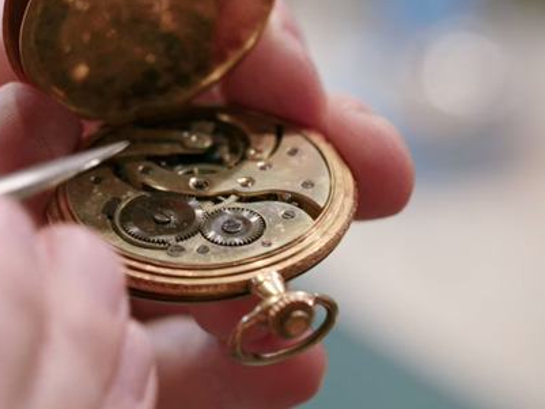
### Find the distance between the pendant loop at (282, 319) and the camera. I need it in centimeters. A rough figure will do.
19

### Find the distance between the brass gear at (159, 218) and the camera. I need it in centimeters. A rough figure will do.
21

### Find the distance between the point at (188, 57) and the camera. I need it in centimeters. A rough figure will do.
23

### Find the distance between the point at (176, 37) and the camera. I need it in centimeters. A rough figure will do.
23

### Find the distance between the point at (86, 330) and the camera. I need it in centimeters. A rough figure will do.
18

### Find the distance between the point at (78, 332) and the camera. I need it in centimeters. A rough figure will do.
18

